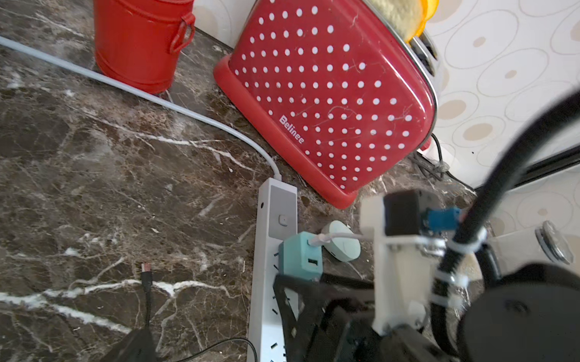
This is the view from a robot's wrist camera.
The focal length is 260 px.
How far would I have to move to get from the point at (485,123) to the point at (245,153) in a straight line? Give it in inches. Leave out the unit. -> 24.2
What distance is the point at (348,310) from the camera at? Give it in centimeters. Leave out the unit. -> 17.9
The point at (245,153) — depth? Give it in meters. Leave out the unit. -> 0.363
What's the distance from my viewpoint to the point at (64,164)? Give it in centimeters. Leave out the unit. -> 22.8
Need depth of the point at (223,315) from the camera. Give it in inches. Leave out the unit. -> 9.9
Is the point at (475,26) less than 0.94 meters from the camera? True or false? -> true
